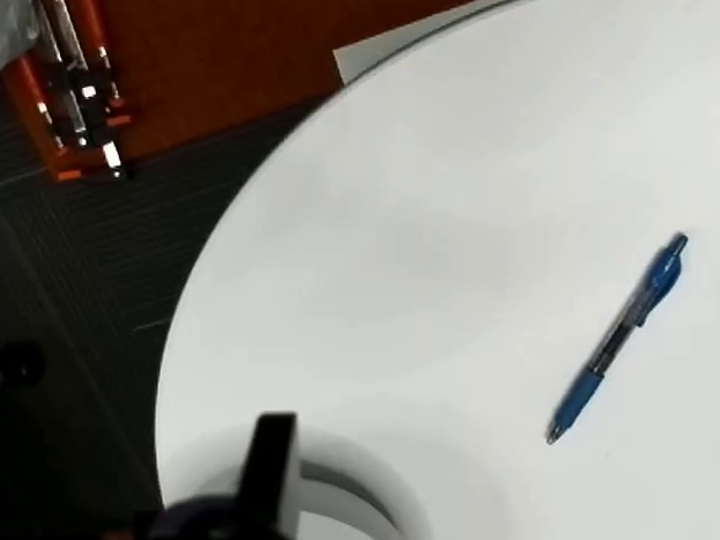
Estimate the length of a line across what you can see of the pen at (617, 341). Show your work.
True span: about 13.5 cm
Endpoints: (550, 444), (687, 237)
Span in the image = sqrt((687 - 550)^2 + (444 - 237)^2) = 248 px
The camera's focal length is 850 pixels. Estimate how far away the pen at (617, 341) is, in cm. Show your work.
Distance from the camera = focal length * true span / span in the image = 850 * 13.5 / 248 = 46.3 cm
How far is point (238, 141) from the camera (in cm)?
121.7
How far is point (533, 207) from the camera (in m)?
0.432
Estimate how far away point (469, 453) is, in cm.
49.8
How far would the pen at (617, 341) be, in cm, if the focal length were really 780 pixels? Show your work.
Distance from the camera = focal length * true span / span in the image = 780 * 13.5 / 248 = 42.5 cm
